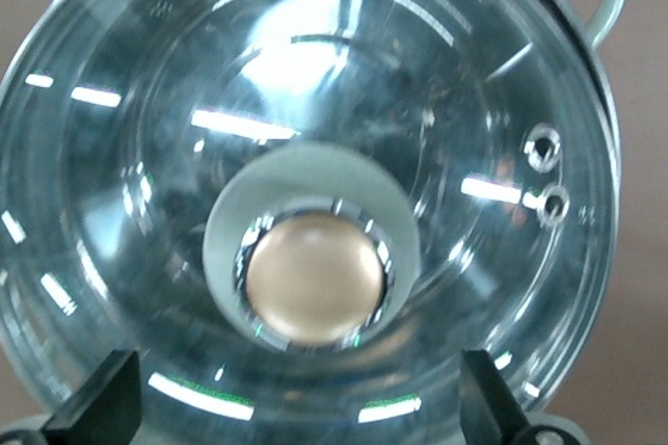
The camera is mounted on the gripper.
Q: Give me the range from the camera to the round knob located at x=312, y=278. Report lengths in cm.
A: About 15.2 centimeters from the camera.
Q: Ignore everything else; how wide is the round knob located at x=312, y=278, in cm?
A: About 3.8 centimeters, judging by the image.
